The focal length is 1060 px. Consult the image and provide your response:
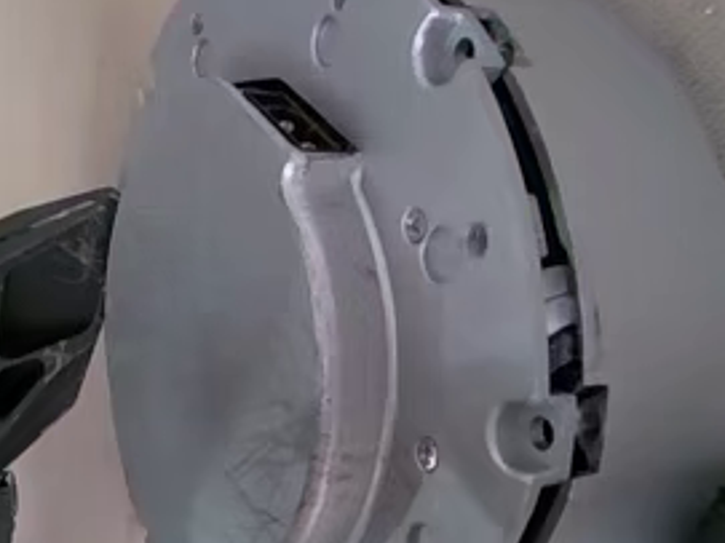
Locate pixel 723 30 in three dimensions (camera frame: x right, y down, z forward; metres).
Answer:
(0.033, -0.022, 0.107)

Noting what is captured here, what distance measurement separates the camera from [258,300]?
0.107 meters

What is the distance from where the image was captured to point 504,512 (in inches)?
3.40

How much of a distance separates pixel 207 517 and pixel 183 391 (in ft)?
0.050

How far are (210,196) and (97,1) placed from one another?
10.3 centimetres

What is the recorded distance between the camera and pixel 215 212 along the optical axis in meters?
0.114

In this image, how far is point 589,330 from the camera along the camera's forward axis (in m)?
0.083

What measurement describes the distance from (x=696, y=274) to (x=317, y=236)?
3.3 centimetres

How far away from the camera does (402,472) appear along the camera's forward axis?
0.096 m

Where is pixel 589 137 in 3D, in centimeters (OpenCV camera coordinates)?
(1.7, -1.0, 8.7)

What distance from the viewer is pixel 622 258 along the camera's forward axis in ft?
0.277

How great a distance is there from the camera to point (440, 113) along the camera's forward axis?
8.8cm

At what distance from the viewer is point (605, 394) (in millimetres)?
85

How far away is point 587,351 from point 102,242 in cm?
7.6

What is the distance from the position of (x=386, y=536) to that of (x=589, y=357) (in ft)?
0.089

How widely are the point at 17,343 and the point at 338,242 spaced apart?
6.2 cm

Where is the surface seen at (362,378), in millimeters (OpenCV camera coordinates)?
(0, 10, 98)

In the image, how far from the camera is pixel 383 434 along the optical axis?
99 mm
